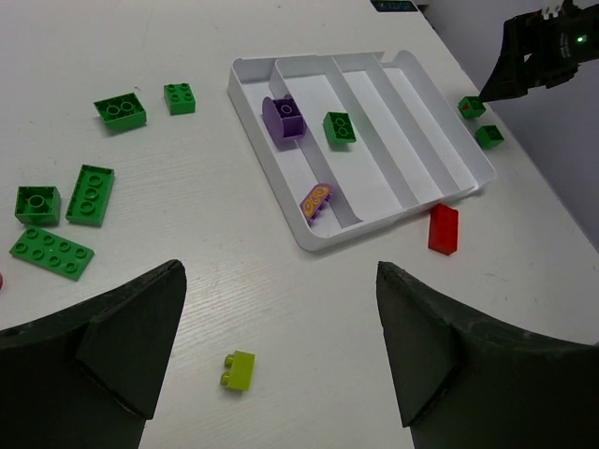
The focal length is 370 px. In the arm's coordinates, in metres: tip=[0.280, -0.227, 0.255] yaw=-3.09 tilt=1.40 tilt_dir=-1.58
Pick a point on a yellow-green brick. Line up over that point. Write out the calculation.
Yellow-green brick: pixel (239, 370)
Where the gripper would land: (208, 361)
Gap right in the picture ≈ 0.024 m
Gap up in the picture ≈ -0.011 m
Picture right, in the arm's axes = (cos(yaw), sin(yaw)) = (cos(-3.09), sin(-3.09)) = (-0.999, -0.052)
Picture up, in the arm's axes = (-sin(yaw), cos(yaw)) = (0.052, -0.999)
Move = gap right × picture right + gap up × picture up = 0.024 × (-0.999, -0.052) + (-0.011) × (0.052, -0.999) = (-0.025, 0.010) m
New position = tip + move = (0.280, -0.227) + (-0.025, 0.010) = (0.255, -0.217) m
Length of the move = √((-0.025)² + 0.010²) = 0.027 m
Lined up before the move (within 0.02 m)? 0.027 ≥ 0.02, so no
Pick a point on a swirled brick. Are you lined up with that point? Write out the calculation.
Swirled brick: pixel (316, 200)
Where the gripper would land: (208, 361)
Gap right in the picture ≈ 0.099 m
Gap up in the picture ≈ 0.177 m
Picture right, in the arm's axes = (cos(yaw), sin(yaw)) = (cos(-3.09), sin(-3.09)) = (-0.999, -0.052)
Picture up, in the arm's axes = (-sin(yaw), cos(yaw)) = (0.052, -0.999)
Move = gap right × picture right + gap up × picture up = 0.099 × (-0.999, -0.052) + 0.177 × (0.052, -0.999) = (-0.090, -0.182) m
New position = tip + move = (0.280, -0.227) + (-0.090, -0.182) = (0.190, -0.409) m
Length of the move = √((-0.090)² + (-0.182)²) = 0.203 m
Lined up (within 0.02 m)? 0.203 ≥ 0.02, so no
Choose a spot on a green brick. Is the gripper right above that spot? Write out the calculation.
Green brick: pixel (339, 127)
Where the gripper would land: (208, 361)
Gap right in the picture ≈ 0.137 m
Gap up in the picture ≈ 0.307 m
Picture right, in the arm's axes = (cos(yaw), sin(yaw)) = (cos(-3.09), sin(-3.09)) = (-0.999, -0.052)
Picture up, in the arm's axes = (-sin(yaw), cos(yaw)) = (0.052, -0.999)
Move = gap right × picture right + gap up × picture up = 0.137 × (-0.999, -0.052) + 0.307 × (0.052, -0.999) = (-0.121, -0.314) m
New position = tip + move = (0.280, -0.227) + (-0.121, -0.314) = (0.159, -0.541) m
Length of the move = √((-0.121)² + (-0.314)²) = 0.337 m
Lined up (within 0.02 m)? 0.337 ≥ 0.02, so no
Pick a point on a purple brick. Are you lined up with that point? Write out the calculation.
Purple brick: pixel (284, 120)
Where the gripper would land: (208, 361)
Gap right in the picture ≈ 0.053 m
Gap up in the picture ≈ 0.277 m
Picture right, in the arm's axes = (cos(yaw), sin(yaw)) = (cos(-3.09), sin(-3.09)) = (-0.999, -0.052)
Picture up, in the arm's axes = (-sin(yaw), cos(yaw)) = (0.052, -0.999)
Move = gap right × picture right + gap up × picture up = 0.053 × (-0.999, -0.052) + 0.277 × (0.052, -0.999) = (-0.039, -0.279) m
New position = tip + move = (0.280, -0.227) + (-0.039, -0.279) = (0.241, -0.506) m
Length of the move = √((-0.039)² + (-0.279)²) = 0.282 m
Lined up (within 0.02 m)? 0.282 ≥ 0.02, so no
